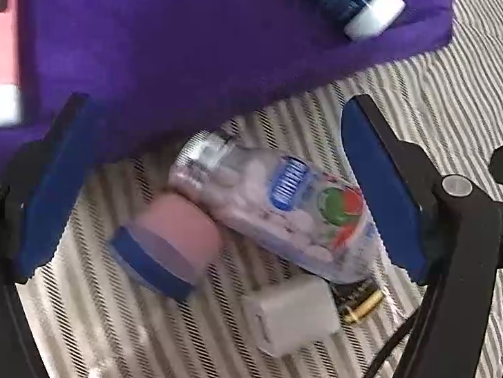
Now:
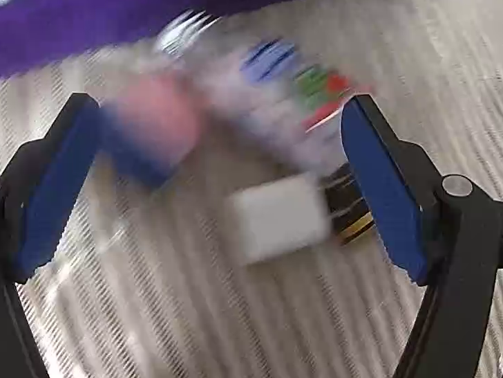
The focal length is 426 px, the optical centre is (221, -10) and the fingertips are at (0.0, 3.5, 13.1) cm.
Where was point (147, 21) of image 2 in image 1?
[158, 136]
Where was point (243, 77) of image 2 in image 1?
[257, 190]
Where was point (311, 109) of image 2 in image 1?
[327, 223]
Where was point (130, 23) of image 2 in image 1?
[138, 136]
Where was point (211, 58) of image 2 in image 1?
[225, 173]
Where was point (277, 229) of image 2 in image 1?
[290, 328]
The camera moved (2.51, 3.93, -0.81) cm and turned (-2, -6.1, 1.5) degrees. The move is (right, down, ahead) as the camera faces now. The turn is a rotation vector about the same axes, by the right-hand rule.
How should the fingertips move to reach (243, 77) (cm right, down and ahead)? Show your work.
Match in image 1: (257, 190)
Lens distortion: too large to triangulate
Estimated depth: about 14.2 cm
Right of the camera = (x - centre x) * depth / focal length = (243 - 221) * 14.2 / 426 = 0.7 cm
Down from the camera = (y - centre y) * depth / focal length = (77 - (-10)) * 14.2 / 426 = 2.9 cm
Offset = (right, down, depth) - fingertips = (0.7, 2.9, 14.2) - (0.0, 3.5, 13.1) = (0.7, -0.6, 1.1) cm
Is that point where the fingertips would close? maybe
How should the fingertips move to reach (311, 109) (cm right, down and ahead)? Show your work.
Match in image 1: (327, 223)
Lens distortion: too large to triangulate
Estimated depth: about 13.2 cm
Right of the camera: about 2.9 cm
Down from the camera: about 3.8 cm
Offset = (right, down, depth) - fingertips = (2.9, 3.8, 13.2) - (0.0, 3.5, 13.1) = (2.9, 0.3, 0.1) cm
Is that point where the fingertips would close? maybe
